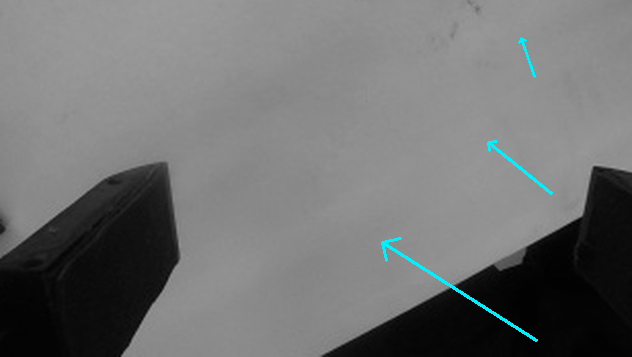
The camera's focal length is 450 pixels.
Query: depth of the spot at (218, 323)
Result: 23.0 centimeters
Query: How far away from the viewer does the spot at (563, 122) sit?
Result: 20.6 centimeters
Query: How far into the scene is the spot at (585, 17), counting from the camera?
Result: 19.0 centimeters
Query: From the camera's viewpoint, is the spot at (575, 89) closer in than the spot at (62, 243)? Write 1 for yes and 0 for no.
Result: 0
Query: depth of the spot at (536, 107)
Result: 20.3 centimeters
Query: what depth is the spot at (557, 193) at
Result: 21.9 centimeters
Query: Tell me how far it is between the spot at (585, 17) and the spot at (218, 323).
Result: 22.6 centimeters
